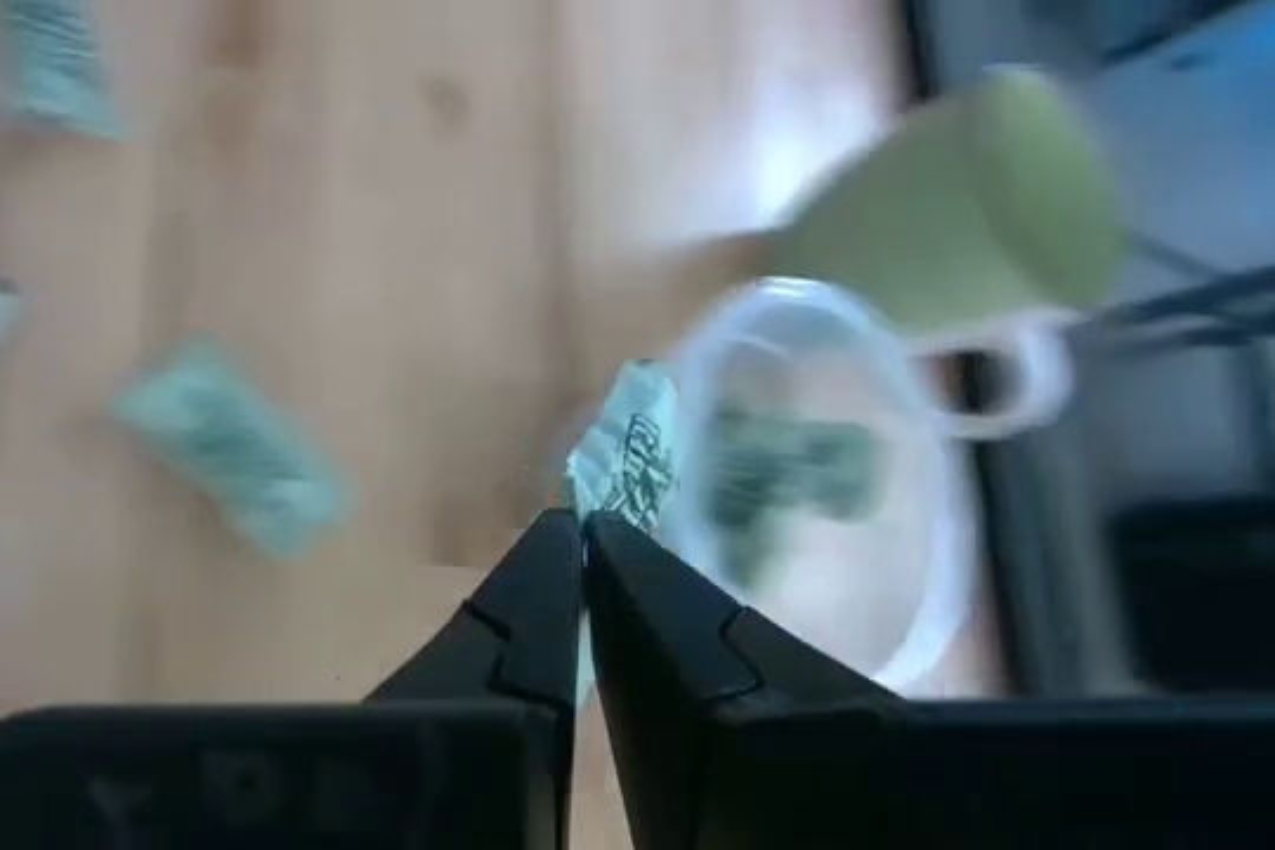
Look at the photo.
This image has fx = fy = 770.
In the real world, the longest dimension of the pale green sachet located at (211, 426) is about 2.2 in.
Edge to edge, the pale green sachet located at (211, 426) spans 1.1 in.
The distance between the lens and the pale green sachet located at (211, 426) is 7.5 in.
